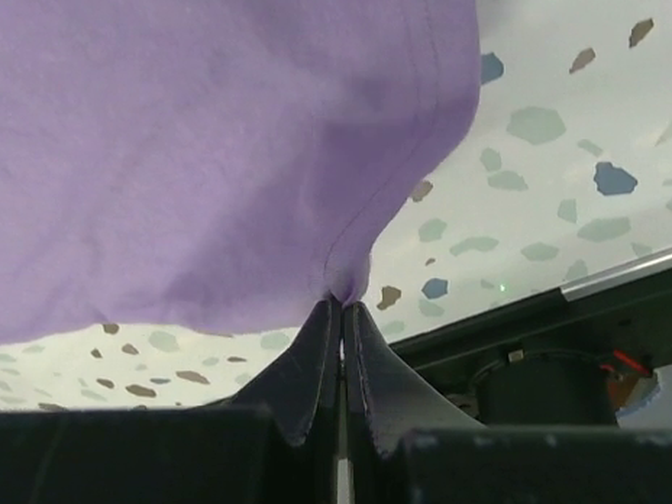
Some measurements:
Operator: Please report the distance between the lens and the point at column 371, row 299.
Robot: 26.6 centimeters
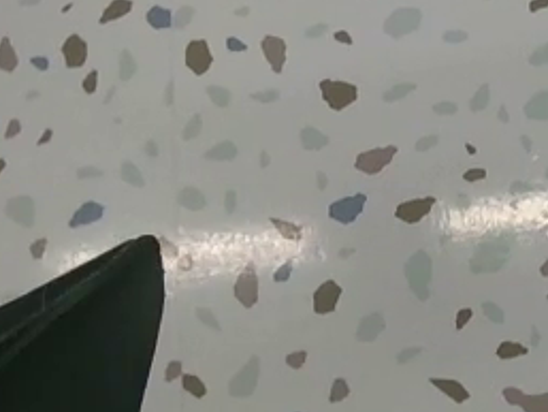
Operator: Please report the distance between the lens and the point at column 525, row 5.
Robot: 38.0 centimeters
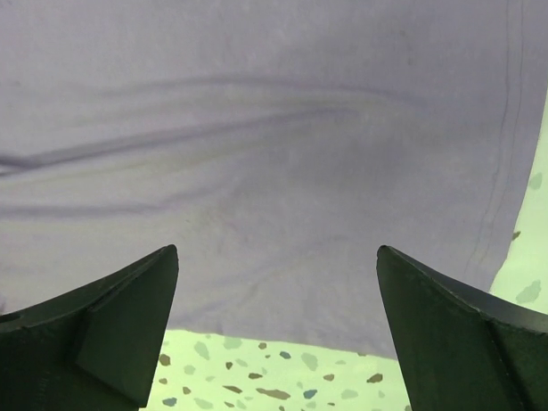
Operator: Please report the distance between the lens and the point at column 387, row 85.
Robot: 19.2 centimeters
